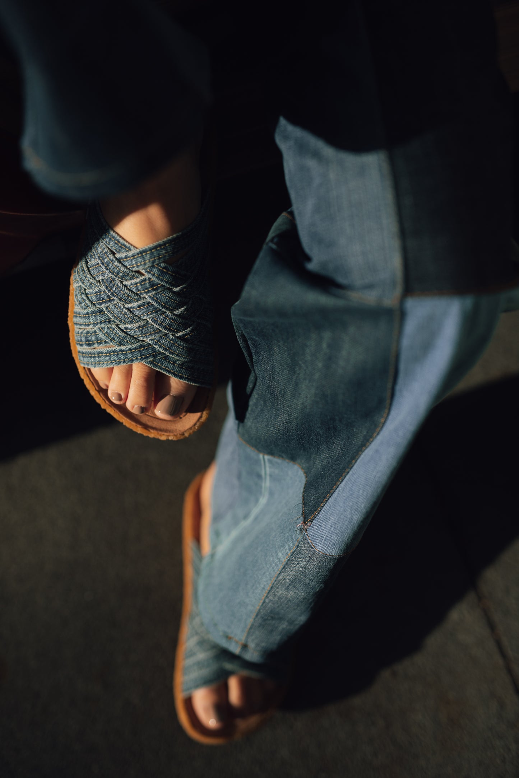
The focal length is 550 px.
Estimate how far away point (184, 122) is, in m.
0.228
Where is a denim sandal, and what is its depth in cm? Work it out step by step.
Position in the image: (148, 310)
Opposite edges: (146, 434), (208, 128)
Size in pixels = sqrt((208 - 146)^2 + (434 - 128)^2) = 312 px
Physical size ≈ 20.1 cm
Depth = focal length * physical size / size in pixels = 550 * 20.1 / 312 = 35.4 cm
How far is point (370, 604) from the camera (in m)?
0.541
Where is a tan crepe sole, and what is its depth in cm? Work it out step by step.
Position in the image: (202, 393)
Opposite edges: (141, 432), (208, 124)
Size in pixels = sqrt((208 - 141)^2 + (432 - 124)^2) = 315 px
Physical size ≈ 22.0 cm
Depth = focal length * physical size / size in pixels = 550 * 22.0 / 315 = 38.4 cm
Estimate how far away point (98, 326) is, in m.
0.355
